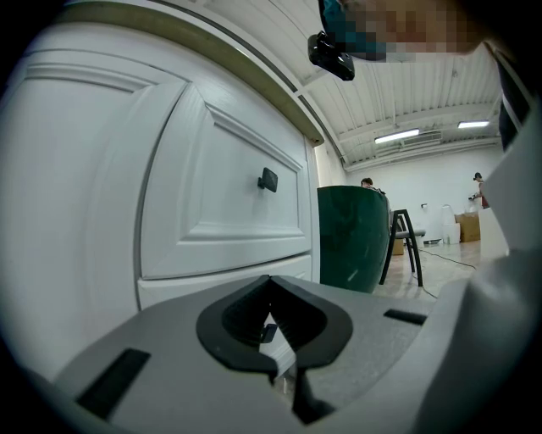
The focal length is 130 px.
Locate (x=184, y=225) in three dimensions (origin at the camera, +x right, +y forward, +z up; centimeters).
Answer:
(-7.7, 9.9, -1.0)

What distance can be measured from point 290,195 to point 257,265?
14.8 cm

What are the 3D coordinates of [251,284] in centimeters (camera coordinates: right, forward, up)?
(-1.6, 9.1, -5.4)

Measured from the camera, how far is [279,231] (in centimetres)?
20.5

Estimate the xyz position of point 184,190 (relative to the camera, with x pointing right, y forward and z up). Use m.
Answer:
(-0.080, 0.102, 0.022)

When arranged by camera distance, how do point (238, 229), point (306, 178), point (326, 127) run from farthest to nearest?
point (326, 127), point (306, 178), point (238, 229)

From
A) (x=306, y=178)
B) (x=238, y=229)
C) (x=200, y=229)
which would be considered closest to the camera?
(x=200, y=229)

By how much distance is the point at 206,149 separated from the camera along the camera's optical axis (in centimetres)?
12.3

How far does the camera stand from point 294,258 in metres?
0.23

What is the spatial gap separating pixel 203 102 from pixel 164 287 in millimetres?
201

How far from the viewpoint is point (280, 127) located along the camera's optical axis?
250mm

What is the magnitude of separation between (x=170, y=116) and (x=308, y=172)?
30.6cm

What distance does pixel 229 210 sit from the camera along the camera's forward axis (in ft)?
0.47

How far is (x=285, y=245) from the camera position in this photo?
0.21m

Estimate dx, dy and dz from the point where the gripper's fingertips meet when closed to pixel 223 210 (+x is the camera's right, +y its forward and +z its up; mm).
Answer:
(-63, 27, 58)

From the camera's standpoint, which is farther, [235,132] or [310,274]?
[310,274]

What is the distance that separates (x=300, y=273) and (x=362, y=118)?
3.97 meters

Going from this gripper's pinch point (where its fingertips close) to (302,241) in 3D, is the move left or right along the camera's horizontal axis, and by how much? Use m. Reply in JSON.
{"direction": "right", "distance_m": 0.055}

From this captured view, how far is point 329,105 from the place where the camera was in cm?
216.2

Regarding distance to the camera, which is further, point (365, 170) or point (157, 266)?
point (365, 170)

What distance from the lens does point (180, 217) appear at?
0.10 m

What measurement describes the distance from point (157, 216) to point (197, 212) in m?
0.04

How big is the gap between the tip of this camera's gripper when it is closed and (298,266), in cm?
13.7

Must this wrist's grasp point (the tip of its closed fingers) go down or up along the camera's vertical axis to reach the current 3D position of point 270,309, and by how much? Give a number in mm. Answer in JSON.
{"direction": "down", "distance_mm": 32}

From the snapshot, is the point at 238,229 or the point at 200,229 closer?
the point at 200,229

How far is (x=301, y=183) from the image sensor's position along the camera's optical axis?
0.925 feet

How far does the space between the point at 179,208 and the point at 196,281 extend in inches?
2.68
